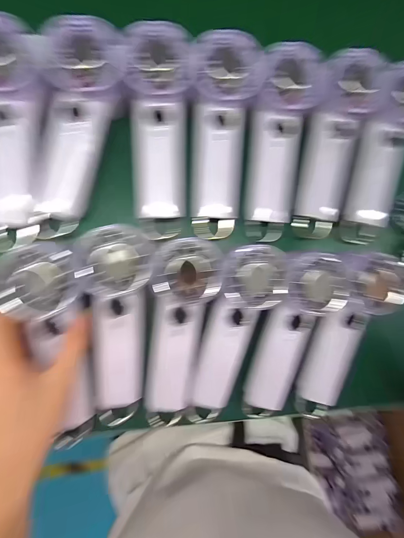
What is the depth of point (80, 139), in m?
0.236
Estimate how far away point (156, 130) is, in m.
0.247
